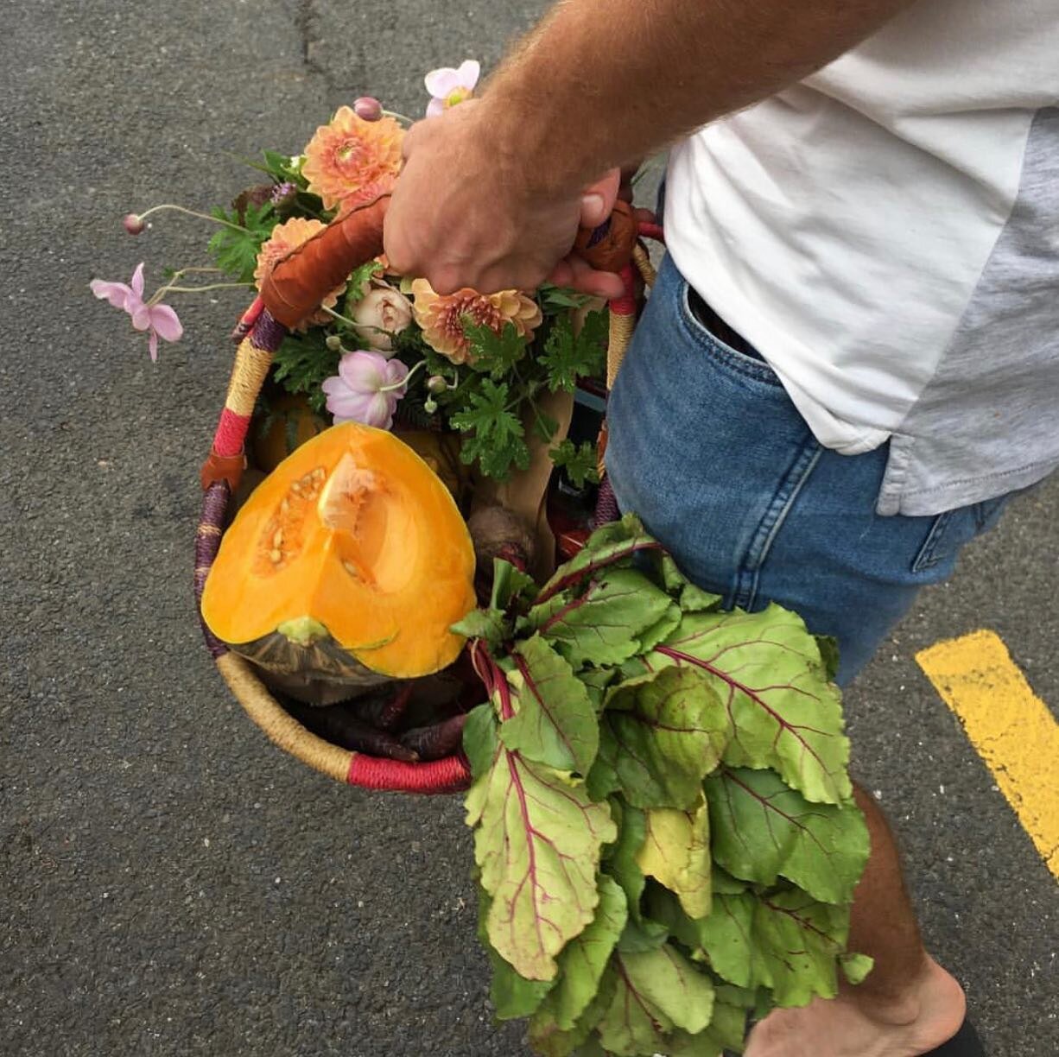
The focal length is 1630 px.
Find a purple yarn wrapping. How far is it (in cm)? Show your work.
Pixel: (210, 553)
Edge pixels: (210, 655), (214, 483)
Apparent size = √((214 − 210)² + (655 − 483)²) = 172 px
Actual size ≈ 12.7 cm
Distance from the camera = focal length × actual size / apparent size = 1630 × 12.7 / 172 = 120.4 cm
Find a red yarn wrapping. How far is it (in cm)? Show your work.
Pixel: (410, 775)
Edge pixels: (350, 773), (469, 775)
Apparent size = √((469 − 350)² + (775 − 773)²) = 119 px
Actual size ≈ 8.2 cm
Distance from the camera = focal length × actual size / apparent size = 1630 × 8.2 / 119 = 112.3 cm
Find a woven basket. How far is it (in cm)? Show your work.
Pixel: (233, 428)
Edge pixels: (267, 733), (385, 195)
Apparent size = √((385 − 267)² + (733 − 195)²) = 551 px
Actual size ≈ 38.9 cm
Distance from the camera = focal length × actual size / apparent size = 1630 × 38.9 / 551 = 115.1 cm
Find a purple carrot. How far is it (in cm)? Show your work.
Pixel: (348, 731)
Edge pixels: (284, 703), (417, 759)
Apparent size = √((417 − 284)² + (759 − 703)²) = 144 px
Actual size ≈ 10.5 cm
Distance from the camera = focal length × actual size / apparent size = 1630 × 10.5 / 144 = 118.9 cm
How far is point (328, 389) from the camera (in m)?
1.30
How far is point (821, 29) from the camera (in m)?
0.83
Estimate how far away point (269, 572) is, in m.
1.12
